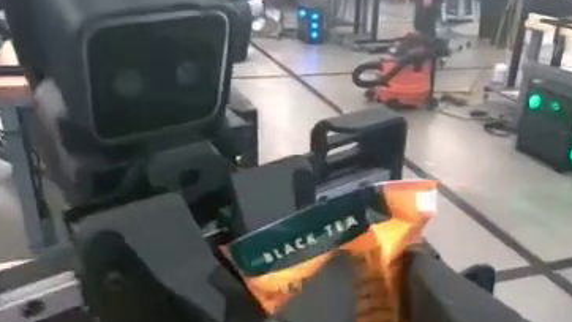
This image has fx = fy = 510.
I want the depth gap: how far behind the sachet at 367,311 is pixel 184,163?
0.07 m.

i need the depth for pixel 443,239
2.61 m.

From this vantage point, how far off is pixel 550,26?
3.94 m.

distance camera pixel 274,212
0.16 m.

